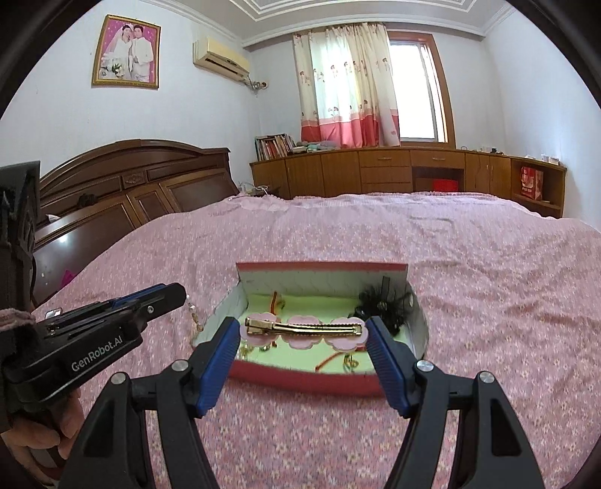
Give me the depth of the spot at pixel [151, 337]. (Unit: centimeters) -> 33.4
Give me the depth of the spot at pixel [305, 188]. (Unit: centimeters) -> 225.3
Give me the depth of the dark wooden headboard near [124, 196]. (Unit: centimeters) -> 89.9
